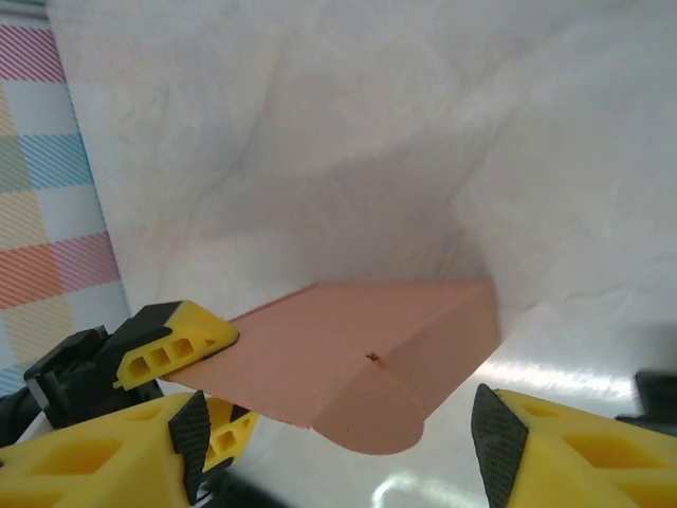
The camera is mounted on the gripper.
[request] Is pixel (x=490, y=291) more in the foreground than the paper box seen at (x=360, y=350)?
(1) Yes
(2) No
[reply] 2
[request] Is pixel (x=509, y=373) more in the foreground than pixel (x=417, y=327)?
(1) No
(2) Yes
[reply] 1
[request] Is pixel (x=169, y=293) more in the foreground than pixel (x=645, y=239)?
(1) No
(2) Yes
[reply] 1
